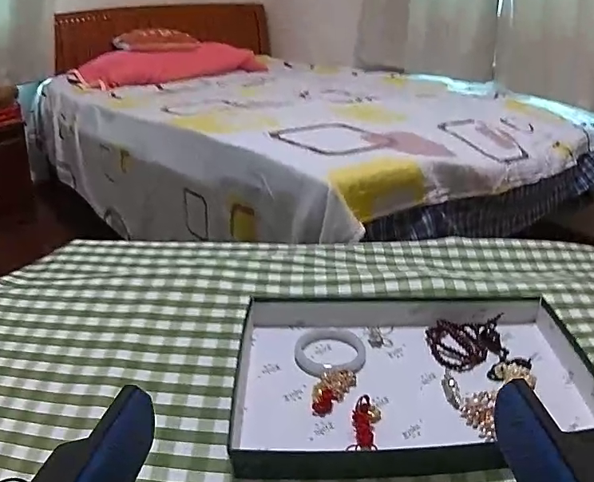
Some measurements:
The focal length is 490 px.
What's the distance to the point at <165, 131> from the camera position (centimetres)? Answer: 115.2 centimetres
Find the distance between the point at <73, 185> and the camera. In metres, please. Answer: 1.831 metres
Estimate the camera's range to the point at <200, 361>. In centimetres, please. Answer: 46.5 centimetres
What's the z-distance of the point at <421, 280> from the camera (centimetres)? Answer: 59.5 centimetres
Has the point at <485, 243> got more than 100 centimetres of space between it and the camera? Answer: no
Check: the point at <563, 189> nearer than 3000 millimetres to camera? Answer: yes
